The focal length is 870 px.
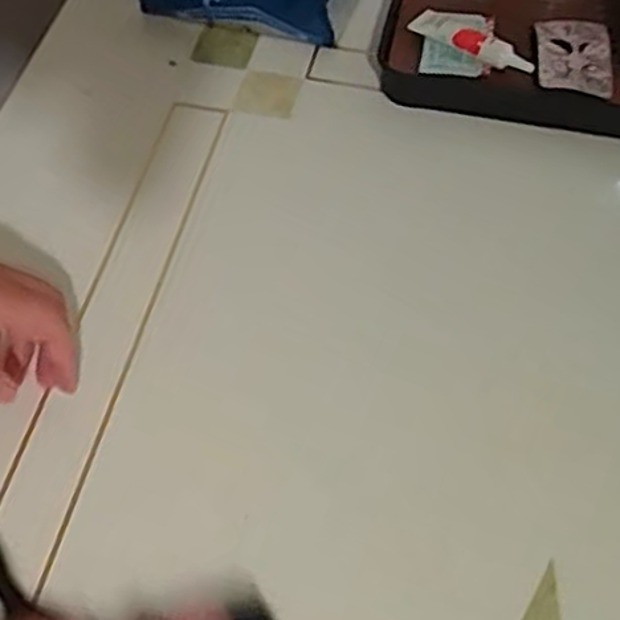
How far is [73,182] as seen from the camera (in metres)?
0.57

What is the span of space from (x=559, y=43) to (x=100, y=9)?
0.34 meters

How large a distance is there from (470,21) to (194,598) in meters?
0.43

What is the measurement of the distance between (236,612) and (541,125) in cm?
38.6

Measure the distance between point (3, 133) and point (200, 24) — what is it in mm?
175

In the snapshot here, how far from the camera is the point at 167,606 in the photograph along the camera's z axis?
436 mm

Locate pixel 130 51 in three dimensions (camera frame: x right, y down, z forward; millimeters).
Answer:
(-135, -195, 641)

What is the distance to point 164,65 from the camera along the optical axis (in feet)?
2.11

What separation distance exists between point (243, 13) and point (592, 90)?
0.26 m

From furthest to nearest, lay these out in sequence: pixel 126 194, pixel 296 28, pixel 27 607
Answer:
pixel 296 28, pixel 126 194, pixel 27 607

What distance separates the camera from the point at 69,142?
1.943ft

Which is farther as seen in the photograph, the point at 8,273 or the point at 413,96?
the point at 413,96

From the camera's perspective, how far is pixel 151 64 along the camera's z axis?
0.64 meters

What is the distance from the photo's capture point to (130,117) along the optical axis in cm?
61.3

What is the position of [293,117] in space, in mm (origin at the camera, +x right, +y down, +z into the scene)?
(-12, -138, 613)

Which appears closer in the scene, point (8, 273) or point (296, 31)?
point (8, 273)

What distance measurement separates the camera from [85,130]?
60.1 cm

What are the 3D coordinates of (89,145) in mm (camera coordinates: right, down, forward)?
(-152, -114, 593)

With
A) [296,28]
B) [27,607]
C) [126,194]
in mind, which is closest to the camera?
[27,607]

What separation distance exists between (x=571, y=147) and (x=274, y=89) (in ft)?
0.71

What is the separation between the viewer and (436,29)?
2.003 ft

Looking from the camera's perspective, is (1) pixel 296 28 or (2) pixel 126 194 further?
(1) pixel 296 28

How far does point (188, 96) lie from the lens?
24.59 inches
